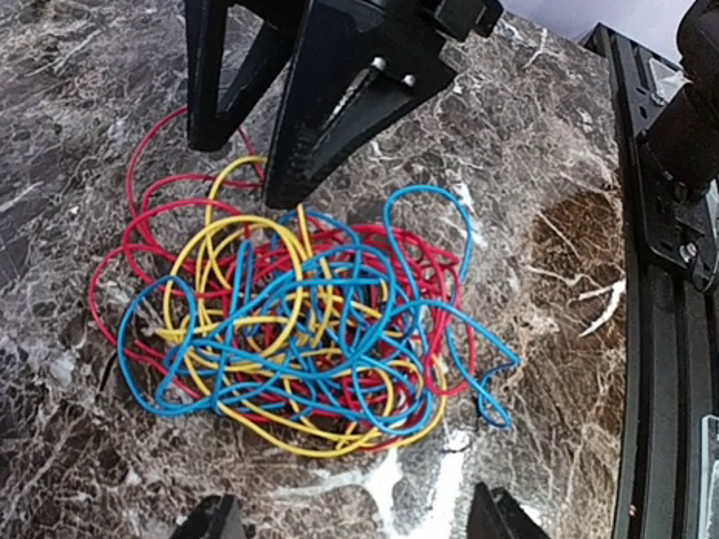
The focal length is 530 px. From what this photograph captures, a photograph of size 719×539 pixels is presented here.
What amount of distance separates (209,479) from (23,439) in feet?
0.239

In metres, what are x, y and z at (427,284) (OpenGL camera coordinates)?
(0.031, -0.007, -0.245)

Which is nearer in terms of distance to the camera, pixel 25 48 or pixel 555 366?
pixel 555 366

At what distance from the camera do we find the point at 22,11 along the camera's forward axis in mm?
283

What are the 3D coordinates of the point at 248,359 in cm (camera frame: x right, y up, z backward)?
(-4.1, -3.4, -19.4)

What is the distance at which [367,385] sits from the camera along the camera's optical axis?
0.691ft

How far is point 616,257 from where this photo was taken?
292 mm

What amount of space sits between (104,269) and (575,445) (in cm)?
22.4

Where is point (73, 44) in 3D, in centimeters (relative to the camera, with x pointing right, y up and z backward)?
(-17.8, 13.9, -27.6)

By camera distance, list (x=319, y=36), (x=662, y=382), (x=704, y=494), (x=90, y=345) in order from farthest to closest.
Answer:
1. (x=662, y=382)
2. (x=704, y=494)
3. (x=90, y=345)
4. (x=319, y=36)

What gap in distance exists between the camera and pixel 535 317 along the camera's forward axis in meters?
0.254

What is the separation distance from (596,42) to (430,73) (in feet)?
1.353

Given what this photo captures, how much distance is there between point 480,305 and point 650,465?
0.121 meters

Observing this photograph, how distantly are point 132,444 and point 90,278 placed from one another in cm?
7.3

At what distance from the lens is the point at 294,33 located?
0.194 m

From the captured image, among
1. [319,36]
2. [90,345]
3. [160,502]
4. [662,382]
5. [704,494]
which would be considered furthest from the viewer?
[662,382]

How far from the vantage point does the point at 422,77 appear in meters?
0.170

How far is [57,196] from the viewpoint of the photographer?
0.725ft

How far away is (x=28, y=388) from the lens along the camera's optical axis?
0.175m

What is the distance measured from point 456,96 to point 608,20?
0.282 meters

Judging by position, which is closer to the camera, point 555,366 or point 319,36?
point 319,36

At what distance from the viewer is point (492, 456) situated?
0.210 meters

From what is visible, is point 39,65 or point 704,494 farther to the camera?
point 39,65
